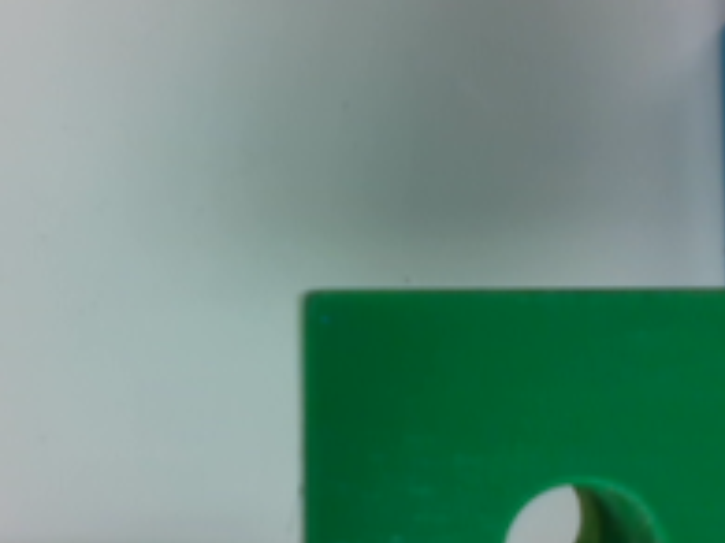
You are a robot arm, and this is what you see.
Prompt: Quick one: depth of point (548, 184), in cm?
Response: 21.5 centimetres

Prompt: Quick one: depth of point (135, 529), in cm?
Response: 20.8 centimetres

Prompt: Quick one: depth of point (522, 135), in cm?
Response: 21.5 centimetres

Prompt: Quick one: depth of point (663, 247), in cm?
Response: 21.8 centimetres

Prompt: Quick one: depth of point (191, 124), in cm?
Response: 20.7 centimetres

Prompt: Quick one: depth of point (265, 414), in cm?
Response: 21.0 centimetres

